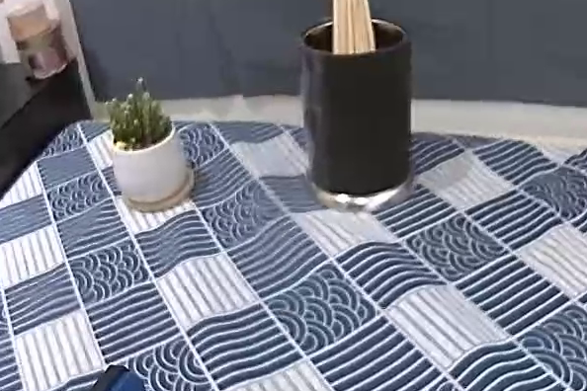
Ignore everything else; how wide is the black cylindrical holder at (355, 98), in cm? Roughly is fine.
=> about 10 cm
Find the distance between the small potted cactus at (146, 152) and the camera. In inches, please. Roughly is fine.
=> about 22 in
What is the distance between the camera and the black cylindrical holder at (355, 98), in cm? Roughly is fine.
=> about 54 cm
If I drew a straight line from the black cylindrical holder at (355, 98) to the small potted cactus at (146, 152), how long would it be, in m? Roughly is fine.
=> about 0.21 m
